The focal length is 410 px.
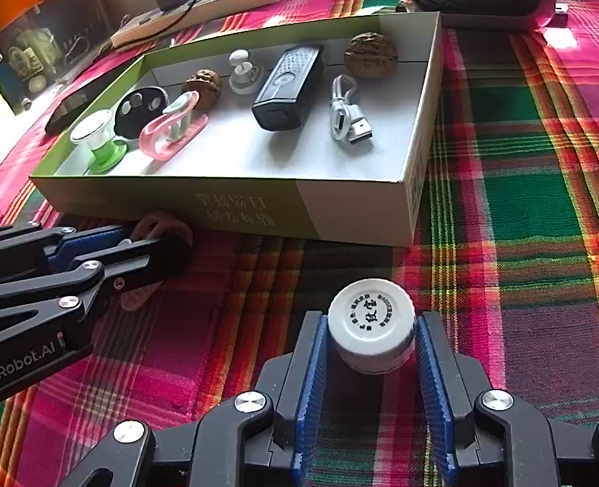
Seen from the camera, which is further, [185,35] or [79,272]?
[185,35]

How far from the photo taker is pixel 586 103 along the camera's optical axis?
0.556ft

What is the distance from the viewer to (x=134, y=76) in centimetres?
29.3

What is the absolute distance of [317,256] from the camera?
0.534ft

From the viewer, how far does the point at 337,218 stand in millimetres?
148

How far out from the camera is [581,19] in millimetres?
229

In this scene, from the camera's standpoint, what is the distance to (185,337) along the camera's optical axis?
6.24 inches

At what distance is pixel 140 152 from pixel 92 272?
0.15 m

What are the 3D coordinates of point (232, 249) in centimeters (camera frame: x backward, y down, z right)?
(-17.9, 0.3, -3.0)

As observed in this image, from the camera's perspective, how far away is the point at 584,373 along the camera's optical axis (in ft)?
0.33

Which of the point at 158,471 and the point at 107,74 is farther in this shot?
the point at 107,74

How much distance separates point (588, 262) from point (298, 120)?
15.5 centimetres

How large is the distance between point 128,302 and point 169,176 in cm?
5.9

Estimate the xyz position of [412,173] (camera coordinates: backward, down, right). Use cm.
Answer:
(-13.5, -2.4, 3.9)

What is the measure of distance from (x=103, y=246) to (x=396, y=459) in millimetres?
147

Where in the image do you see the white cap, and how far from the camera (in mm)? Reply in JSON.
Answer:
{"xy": [371, 331], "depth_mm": 116}

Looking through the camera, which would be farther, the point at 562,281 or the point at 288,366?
the point at 562,281

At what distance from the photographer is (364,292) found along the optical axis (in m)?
0.12
